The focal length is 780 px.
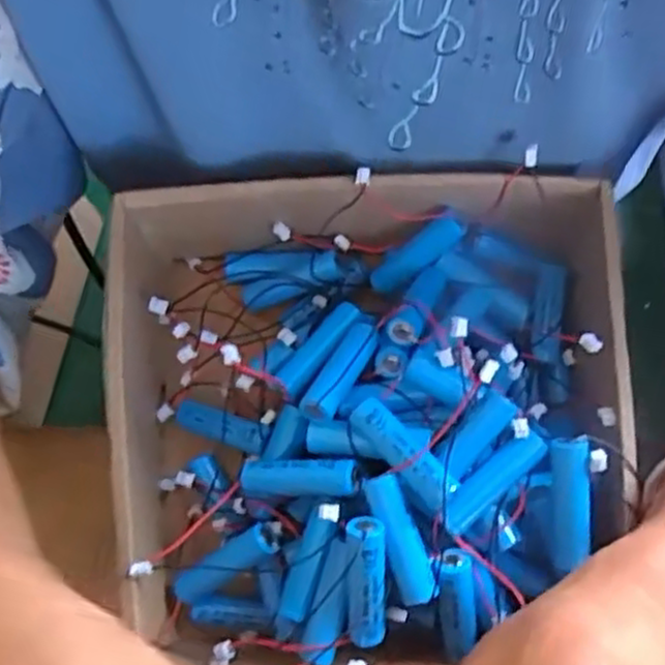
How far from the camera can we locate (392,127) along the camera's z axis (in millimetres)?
321

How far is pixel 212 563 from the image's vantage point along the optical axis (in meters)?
0.31

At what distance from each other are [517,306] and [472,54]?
0.378ft

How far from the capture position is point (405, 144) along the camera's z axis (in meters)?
0.33

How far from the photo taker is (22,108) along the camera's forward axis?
0.31 metres

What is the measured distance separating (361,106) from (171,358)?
14.4 cm

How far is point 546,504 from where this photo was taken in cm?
29.8

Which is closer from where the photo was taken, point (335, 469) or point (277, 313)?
point (335, 469)

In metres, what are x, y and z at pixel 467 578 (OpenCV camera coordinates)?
(0.052, 0.094, 0.288)

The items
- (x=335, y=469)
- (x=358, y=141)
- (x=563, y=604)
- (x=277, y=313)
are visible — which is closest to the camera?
(x=563, y=604)

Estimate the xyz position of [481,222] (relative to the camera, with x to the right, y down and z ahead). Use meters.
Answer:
(0.068, -0.048, 0.355)

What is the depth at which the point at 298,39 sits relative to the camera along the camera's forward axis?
285 mm

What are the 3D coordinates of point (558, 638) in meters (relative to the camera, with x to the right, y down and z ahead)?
(0.064, 0.087, 0.211)

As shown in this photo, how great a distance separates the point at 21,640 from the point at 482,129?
24.6 centimetres

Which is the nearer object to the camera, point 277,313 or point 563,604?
point 563,604

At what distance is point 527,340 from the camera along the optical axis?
1.160ft

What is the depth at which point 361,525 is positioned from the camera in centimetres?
27.5

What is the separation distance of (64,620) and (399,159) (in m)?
0.23

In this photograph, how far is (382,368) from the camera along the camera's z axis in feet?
1.06

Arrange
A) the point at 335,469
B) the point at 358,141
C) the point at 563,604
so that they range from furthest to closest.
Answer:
the point at 358,141, the point at 335,469, the point at 563,604

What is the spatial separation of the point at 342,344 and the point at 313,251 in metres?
0.05

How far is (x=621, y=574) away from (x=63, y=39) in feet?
0.83

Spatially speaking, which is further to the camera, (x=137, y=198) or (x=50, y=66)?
(x=137, y=198)
